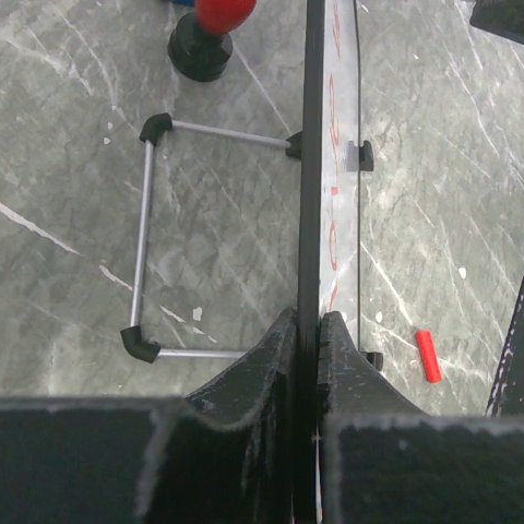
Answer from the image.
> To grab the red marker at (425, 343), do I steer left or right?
right
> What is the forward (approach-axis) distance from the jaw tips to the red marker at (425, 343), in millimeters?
109
